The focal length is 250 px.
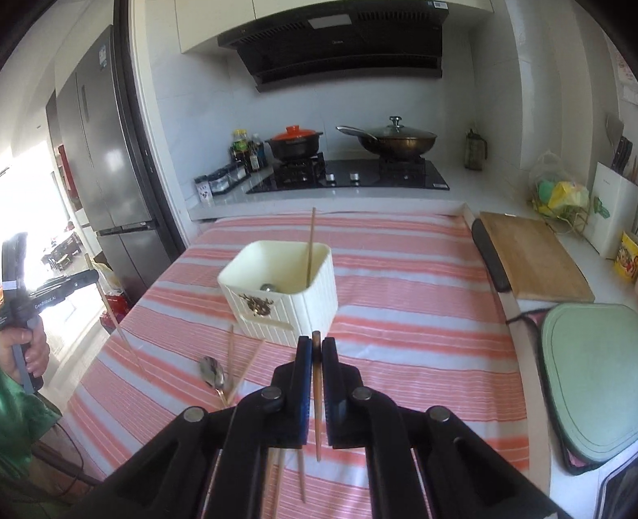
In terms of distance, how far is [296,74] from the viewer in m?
0.938

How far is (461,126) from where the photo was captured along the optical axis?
3.120 feet

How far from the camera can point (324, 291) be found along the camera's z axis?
37.1 cm

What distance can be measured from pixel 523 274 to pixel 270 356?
18.53 inches

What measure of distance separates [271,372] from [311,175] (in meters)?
0.801

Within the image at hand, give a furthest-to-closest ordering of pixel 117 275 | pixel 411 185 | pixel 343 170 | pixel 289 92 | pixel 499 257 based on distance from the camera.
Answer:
pixel 117 275 → pixel 289 92 → pixel 343 170 → pixel 411 185 → pixel 499 257

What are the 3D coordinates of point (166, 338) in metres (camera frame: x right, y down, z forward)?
(-0.317, 0.159, 0.433)

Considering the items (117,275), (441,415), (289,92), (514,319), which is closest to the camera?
(441,415)

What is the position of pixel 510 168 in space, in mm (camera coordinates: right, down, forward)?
(683, -340, 663)

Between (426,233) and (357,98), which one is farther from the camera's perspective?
(357,98)

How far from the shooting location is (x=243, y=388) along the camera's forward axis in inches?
13.20

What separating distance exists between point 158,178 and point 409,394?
102.0 centimetres

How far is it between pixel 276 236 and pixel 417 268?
1.310 feet

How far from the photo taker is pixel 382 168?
2.932 feet

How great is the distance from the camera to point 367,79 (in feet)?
3.147

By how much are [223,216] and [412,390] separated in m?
0.855

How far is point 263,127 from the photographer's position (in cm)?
121.2

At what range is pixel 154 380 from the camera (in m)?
0.347

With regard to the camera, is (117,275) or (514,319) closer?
(514,319)

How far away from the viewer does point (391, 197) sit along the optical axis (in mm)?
720

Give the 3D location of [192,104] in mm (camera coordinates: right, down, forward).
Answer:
(-554, -702, 851)

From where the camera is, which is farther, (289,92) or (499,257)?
(289,92)

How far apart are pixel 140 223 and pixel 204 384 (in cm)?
99.5
